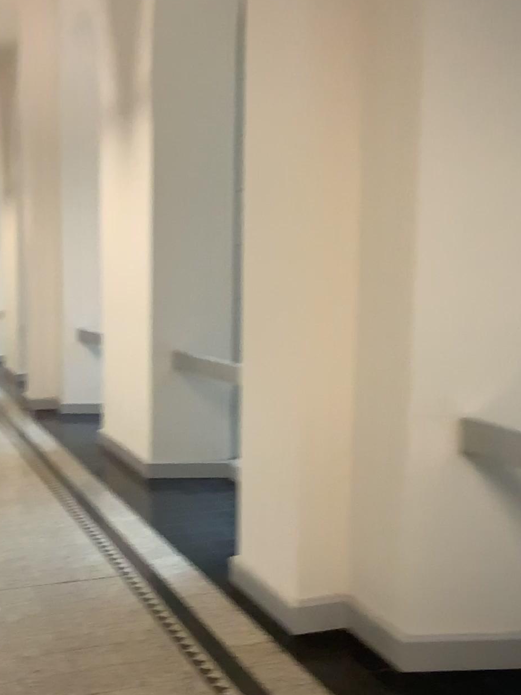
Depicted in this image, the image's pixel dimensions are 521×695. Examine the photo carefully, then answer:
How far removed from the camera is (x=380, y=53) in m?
3.51

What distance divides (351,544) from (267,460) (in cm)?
51

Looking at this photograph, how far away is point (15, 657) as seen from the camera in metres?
3.34

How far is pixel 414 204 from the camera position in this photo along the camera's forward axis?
329 centimetres

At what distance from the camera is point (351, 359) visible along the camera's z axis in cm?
366

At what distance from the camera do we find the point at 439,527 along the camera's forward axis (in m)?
3.34

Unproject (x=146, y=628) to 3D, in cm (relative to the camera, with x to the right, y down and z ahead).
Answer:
(-48, 117, 367)

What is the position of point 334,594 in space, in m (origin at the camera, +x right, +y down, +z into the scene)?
(0.31, 1.04, 3.73)

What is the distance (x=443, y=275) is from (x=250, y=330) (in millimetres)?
1133

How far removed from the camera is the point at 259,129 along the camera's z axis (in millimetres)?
3932

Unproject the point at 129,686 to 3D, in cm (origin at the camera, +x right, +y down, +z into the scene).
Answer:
(-47, 121, 312)

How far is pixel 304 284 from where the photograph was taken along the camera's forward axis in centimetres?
361

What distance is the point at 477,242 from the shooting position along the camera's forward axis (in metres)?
3.28

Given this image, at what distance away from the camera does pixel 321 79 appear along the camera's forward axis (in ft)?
11.6
